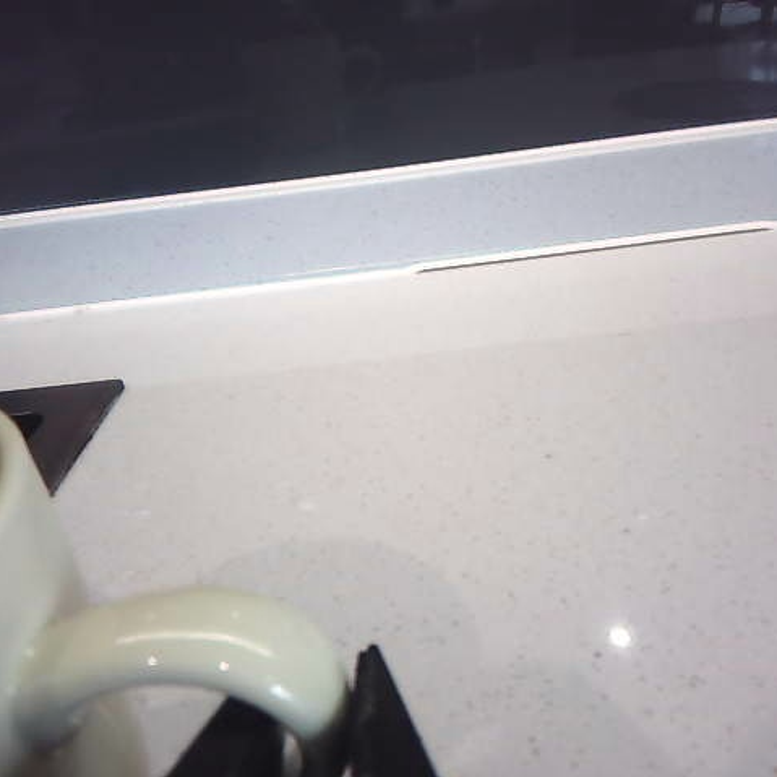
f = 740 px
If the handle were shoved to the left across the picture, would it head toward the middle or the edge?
the edge

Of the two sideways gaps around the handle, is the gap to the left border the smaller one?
yes

